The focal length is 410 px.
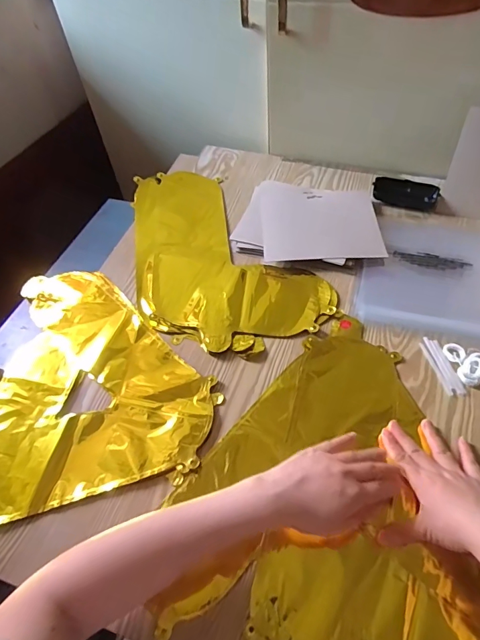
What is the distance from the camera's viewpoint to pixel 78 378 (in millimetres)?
552

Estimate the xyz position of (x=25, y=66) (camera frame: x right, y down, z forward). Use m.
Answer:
(-0.526, -0.623, 0.996)

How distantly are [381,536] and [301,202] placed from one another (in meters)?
0.54

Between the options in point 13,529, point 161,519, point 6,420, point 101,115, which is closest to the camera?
point 161,519

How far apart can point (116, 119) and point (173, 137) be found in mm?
175

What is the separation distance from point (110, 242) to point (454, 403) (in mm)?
662

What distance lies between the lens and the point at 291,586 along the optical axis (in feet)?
1.30

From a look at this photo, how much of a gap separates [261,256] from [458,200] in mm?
357

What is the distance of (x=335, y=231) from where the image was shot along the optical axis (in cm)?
68.0

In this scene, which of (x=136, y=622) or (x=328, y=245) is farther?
(x=328, y=245)

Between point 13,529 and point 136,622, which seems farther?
point 13,529

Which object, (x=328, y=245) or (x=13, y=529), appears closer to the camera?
(x=13, y=529)

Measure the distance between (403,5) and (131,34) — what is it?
2.270 feet

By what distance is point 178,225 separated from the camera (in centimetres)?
73.3

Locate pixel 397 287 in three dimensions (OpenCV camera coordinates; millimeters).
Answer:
(241, -50, 619)

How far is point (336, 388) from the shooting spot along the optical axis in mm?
515

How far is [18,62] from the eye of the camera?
3.194 ft

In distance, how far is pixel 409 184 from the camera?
2.400ft

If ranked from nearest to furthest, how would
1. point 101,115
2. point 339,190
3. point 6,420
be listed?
1. point 6,420
2. point 339,190
3. point 101,115

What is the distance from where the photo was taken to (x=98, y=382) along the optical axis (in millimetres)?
548

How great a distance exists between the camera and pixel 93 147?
117.4cm

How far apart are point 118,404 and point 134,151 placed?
2.912ft

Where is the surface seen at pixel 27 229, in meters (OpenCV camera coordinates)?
(-0.523, -0.223, 0.997)
